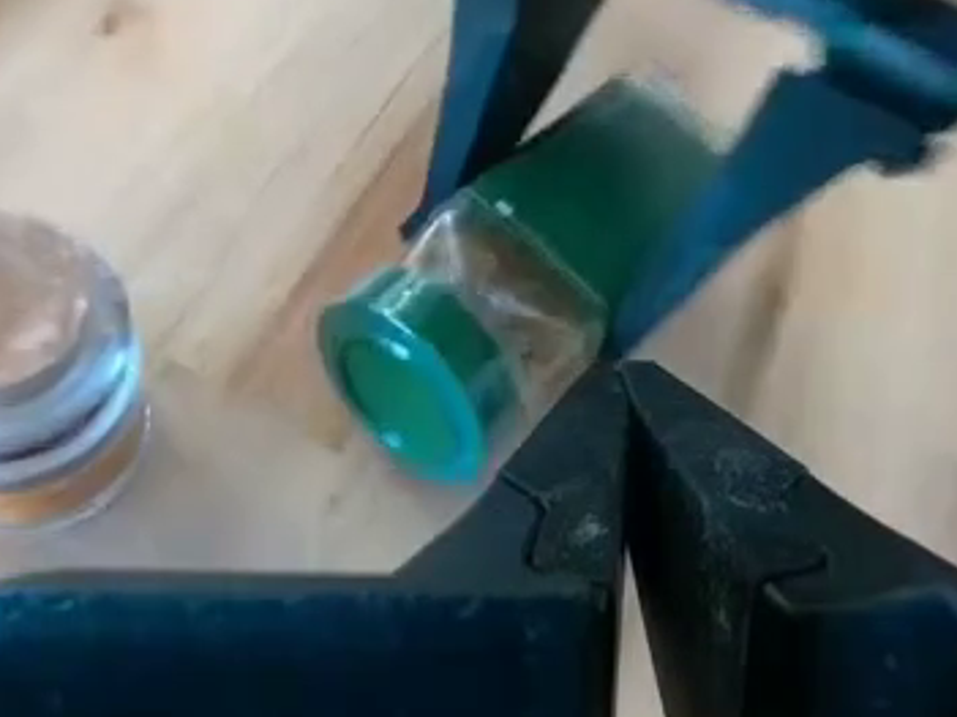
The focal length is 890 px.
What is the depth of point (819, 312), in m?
0.26
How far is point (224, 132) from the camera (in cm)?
22.7
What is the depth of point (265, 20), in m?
0.25
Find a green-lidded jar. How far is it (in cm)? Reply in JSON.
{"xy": [462, 336], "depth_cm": 16.2}
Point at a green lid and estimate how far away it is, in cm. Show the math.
Pixel: (415, 361)
Endpoints: (357, 292), (487, 454)
Apparent span = √((487 − 357)² + (454 − 292)²) = 208 px
True span ≈ 3.9 cm
Distance from the camera = focal length × true span / apparent span = 890 × 3.9 / 208 = 16.7 cm
